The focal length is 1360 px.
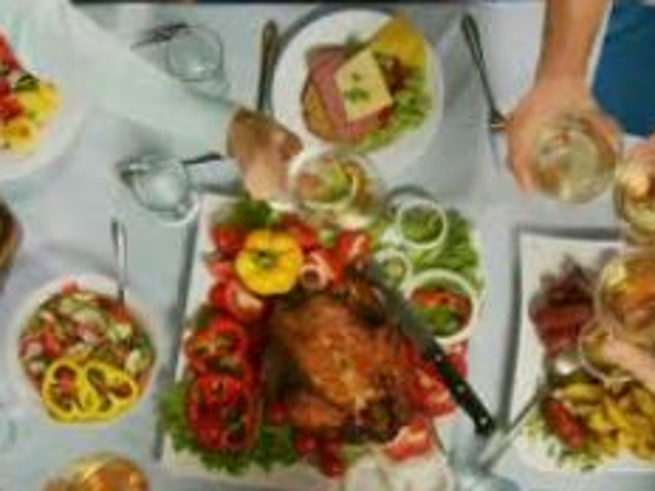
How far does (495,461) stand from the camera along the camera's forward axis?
1654 millimetres

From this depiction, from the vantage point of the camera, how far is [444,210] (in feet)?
5.63

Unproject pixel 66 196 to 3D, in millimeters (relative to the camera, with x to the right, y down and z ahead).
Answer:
(-330, -61, 1756)

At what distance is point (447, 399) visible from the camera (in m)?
1.65

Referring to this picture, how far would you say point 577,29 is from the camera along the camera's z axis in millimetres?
1691

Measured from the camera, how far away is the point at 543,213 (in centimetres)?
172

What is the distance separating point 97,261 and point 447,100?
1.61 ft

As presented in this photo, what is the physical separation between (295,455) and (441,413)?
0.19 meters

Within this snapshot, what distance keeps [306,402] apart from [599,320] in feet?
1.20

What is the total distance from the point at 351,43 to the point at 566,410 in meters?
0.54

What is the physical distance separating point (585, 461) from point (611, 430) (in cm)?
5

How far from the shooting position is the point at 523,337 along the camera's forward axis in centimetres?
168

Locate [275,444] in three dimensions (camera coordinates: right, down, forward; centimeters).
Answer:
(-6, 24, 165)

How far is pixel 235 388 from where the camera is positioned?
1.65 metres

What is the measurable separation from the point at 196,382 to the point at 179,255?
176 millimetres

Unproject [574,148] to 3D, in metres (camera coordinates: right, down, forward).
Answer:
(0.30, -0.12, 1.66)

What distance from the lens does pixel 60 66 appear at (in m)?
1.64

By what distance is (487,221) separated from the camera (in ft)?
5.66
